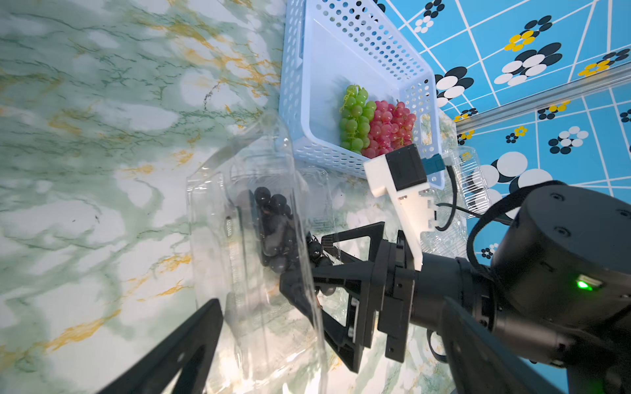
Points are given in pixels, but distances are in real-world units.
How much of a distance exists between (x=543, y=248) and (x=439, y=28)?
20.82 inches

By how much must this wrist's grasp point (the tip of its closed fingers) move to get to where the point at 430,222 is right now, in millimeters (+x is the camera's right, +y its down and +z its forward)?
(89, -20, 93)

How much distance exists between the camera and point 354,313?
0.151m

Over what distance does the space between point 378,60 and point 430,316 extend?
1.479 feet

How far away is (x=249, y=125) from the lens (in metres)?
0.268

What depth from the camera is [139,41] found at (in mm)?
209

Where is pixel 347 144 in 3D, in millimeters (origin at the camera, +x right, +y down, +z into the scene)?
(36, -63, 367)

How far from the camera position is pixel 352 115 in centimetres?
36.8

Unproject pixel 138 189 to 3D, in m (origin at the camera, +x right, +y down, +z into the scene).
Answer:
(-0.165, 0.004, 0.193)

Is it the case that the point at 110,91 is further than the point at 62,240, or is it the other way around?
the point at 110,91

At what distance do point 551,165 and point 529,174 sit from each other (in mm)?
54

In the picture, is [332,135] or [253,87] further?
[332,135]

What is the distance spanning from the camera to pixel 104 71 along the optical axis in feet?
0.623

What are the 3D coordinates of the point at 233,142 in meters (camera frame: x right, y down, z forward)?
(-0.102, -0.044, 0.246)

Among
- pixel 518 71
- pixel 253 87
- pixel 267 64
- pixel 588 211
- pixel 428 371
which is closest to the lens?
pixel 588 211

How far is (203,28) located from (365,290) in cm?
30.4

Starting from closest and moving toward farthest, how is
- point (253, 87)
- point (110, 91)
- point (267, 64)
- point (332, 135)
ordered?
point (110, 91) < point (253, 87) < point (267, 64) < point (332, 135)

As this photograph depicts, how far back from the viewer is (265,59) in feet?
0.988

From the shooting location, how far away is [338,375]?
30.6 cm

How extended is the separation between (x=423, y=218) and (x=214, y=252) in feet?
0.668

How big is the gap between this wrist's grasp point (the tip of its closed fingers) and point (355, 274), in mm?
59

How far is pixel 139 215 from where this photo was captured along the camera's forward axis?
191 millimetres

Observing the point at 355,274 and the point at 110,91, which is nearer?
the point at 355,274

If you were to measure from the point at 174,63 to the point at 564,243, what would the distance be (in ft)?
1.089

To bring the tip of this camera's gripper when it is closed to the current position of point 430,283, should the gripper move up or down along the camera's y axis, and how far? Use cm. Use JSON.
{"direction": "down", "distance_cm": 2.0}

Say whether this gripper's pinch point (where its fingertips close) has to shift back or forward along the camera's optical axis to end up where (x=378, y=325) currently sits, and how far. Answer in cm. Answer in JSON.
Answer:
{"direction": "forward", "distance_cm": 5.8}

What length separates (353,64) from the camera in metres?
0.432
